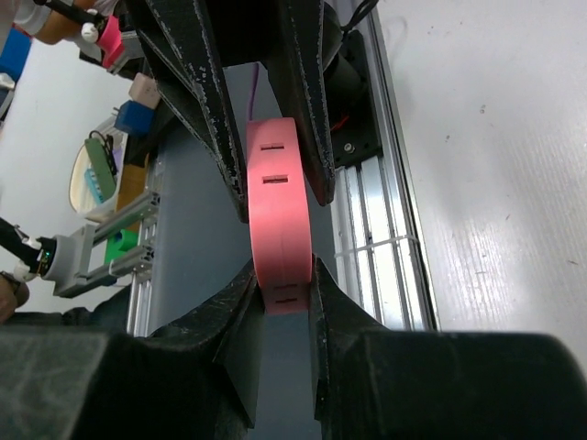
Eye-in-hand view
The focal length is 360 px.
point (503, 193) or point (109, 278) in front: point (503, 193)
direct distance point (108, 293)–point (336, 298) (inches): 38.7
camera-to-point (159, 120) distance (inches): 30.7
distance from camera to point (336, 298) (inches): 3.7
